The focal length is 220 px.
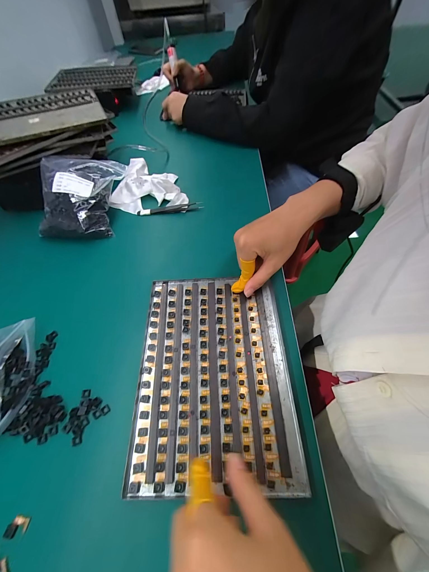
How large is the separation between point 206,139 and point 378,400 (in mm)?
623

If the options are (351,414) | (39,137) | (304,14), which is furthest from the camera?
(304,14)

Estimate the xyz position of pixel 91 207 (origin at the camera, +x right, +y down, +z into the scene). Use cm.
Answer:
(-21.2, -13.5, 38.2)

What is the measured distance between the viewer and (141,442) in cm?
24.1

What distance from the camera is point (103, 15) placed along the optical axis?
96.7 cm

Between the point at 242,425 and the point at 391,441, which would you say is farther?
the point at 242,425

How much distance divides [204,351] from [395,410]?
19.3cm

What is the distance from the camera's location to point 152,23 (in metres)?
1.173

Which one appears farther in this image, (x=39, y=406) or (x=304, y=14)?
(x=304, y=14)

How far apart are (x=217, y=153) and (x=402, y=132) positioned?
1.241ft

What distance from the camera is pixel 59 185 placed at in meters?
0.375

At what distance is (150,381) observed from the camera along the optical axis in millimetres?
274

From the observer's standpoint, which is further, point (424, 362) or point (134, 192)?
point (134, 192)

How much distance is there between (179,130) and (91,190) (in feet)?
1.161

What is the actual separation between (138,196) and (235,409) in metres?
0.415

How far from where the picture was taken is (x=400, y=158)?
274 mm

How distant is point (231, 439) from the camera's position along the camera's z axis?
23.8 centimetres

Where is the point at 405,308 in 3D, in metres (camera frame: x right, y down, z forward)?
(0.143, 0.017, 0.166)

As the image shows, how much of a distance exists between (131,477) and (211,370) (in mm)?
131

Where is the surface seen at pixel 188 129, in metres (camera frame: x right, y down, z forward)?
(-0.070, -0.413, 0.589)

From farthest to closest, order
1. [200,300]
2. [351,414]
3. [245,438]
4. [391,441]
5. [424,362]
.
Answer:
[200,300]
[245,438]
[351,414]
[391,441]
[424,362]

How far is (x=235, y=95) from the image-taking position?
718 mm

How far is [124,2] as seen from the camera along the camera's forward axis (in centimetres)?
105.9
